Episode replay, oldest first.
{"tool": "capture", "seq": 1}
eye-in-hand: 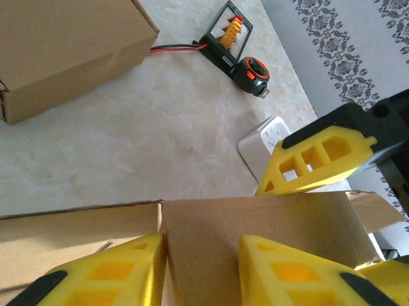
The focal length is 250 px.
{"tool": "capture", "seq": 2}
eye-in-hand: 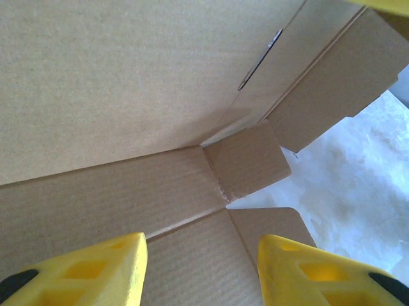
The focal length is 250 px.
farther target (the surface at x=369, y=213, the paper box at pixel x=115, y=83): The surface at x=369, y=213.
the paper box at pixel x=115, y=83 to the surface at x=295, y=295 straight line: 9 cm.
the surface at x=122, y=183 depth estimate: 15 cm.
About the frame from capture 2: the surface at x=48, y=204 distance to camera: 13 cm.
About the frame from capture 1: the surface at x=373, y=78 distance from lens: 53 cm.
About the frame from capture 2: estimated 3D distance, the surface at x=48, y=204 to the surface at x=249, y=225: 12 cm.
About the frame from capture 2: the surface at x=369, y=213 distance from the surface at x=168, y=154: 21 cm.
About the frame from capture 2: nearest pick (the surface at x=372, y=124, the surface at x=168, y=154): The surface at x=168, y=154.
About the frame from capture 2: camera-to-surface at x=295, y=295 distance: 6 cm.
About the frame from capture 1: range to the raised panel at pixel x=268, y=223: 11 cm.
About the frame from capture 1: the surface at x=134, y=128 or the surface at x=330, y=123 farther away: The surface at x=134, y=128.
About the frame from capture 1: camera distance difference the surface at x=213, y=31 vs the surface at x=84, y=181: 17 cm.
